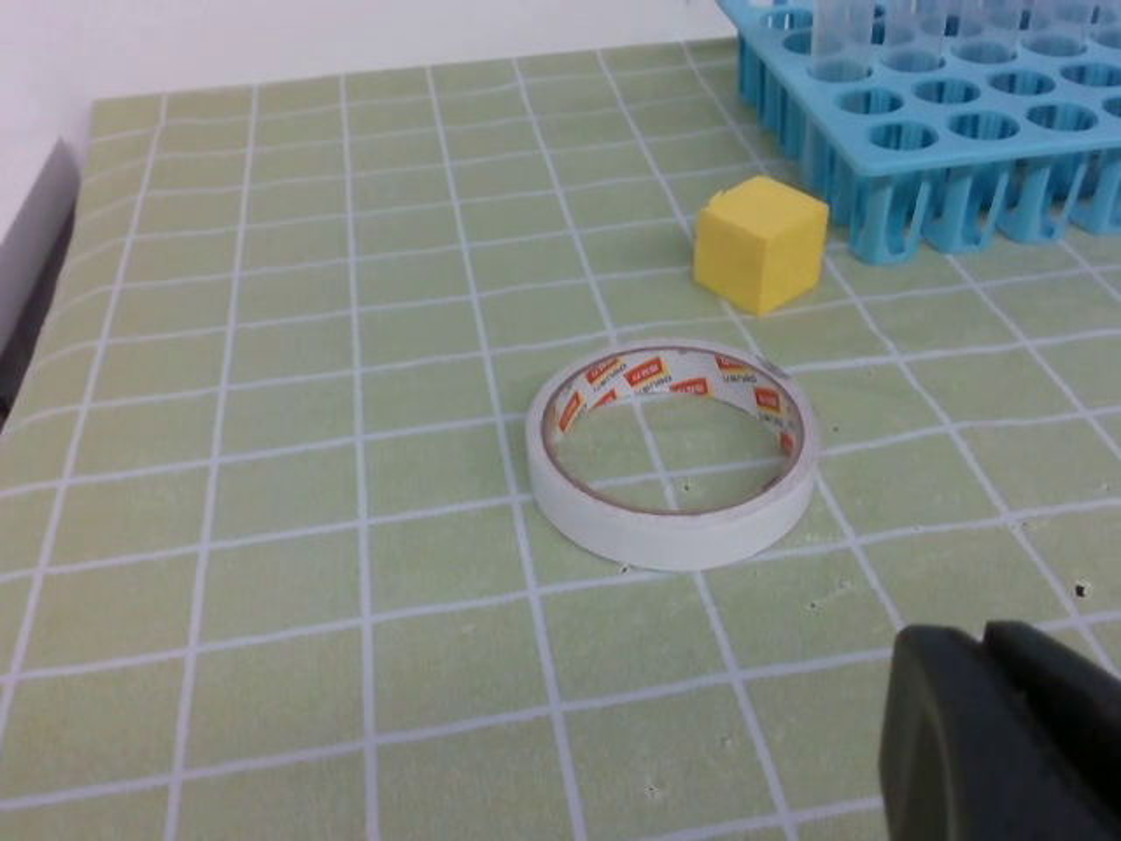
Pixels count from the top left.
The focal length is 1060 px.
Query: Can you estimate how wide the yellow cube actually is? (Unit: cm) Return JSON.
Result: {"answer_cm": 5.1}
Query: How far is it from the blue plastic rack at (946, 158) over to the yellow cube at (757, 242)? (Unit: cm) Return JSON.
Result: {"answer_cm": 7.7}
